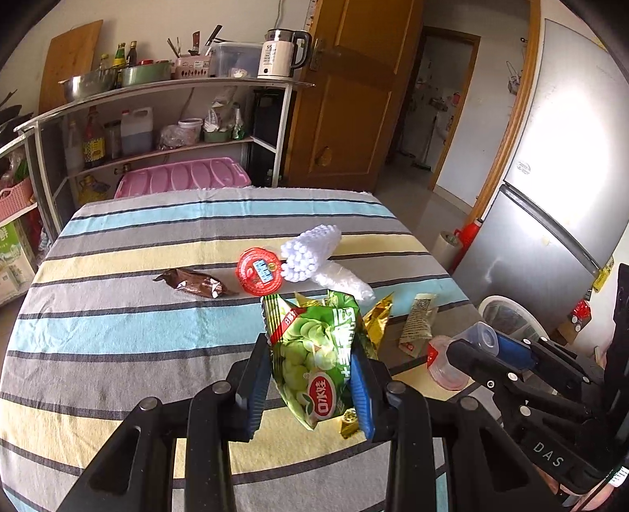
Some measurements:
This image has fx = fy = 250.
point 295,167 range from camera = 126.8 cm
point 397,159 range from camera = 296.0 cm
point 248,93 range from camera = 112.4 cm
